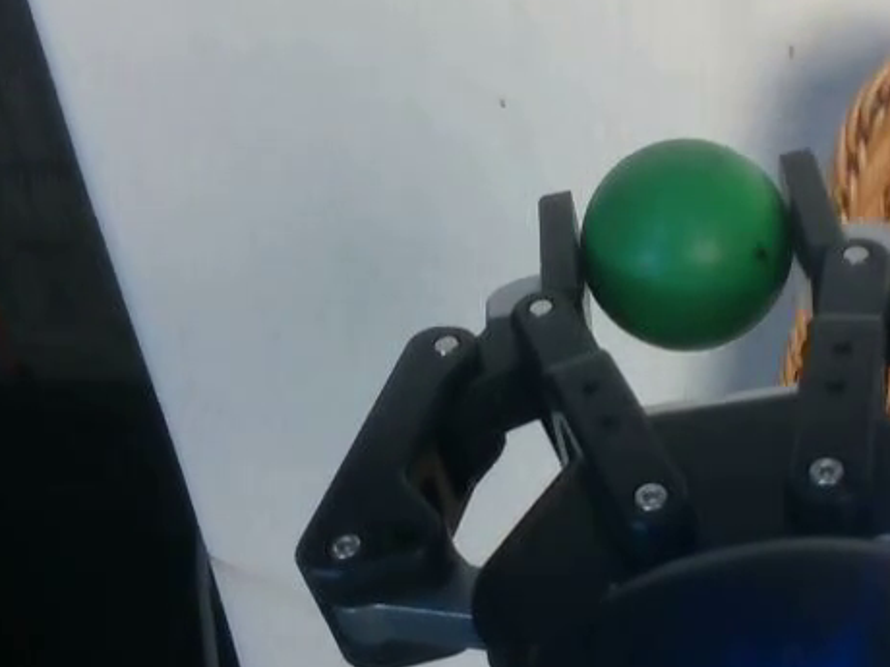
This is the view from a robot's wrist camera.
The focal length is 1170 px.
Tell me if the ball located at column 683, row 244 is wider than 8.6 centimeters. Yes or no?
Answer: No.
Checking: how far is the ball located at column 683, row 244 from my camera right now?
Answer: ~19.6 centimeters.
